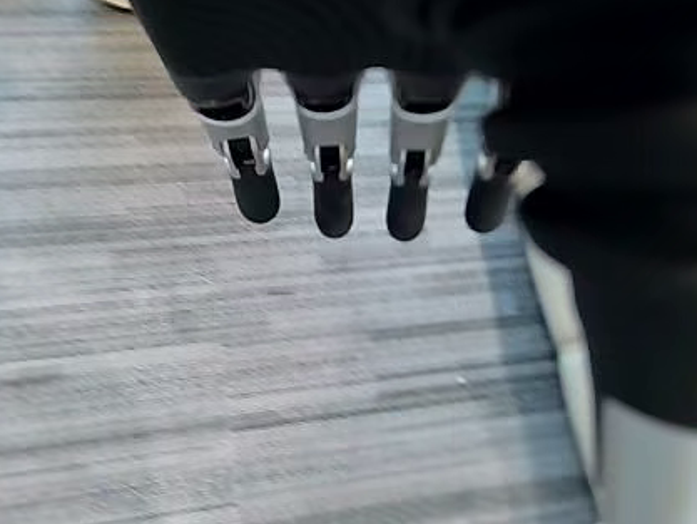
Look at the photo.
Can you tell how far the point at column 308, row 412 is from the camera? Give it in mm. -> The depth is 592mm.
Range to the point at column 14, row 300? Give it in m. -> 0.637m or so.
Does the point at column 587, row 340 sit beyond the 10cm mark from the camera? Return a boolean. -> false
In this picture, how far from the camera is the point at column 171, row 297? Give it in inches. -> I'd estimate 25.3in.
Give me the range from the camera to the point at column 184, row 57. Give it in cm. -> It's 9.5cm away.
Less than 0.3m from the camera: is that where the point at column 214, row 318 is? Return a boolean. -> false
